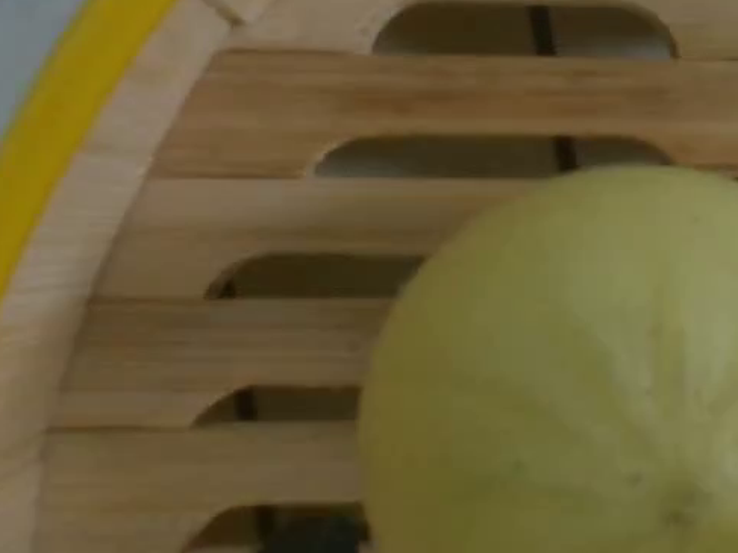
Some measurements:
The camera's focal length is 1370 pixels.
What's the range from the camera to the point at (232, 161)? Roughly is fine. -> 0.17 meters
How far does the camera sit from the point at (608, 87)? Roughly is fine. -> 0.17 meters
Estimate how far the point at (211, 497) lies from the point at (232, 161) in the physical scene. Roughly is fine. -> 0.04 meters
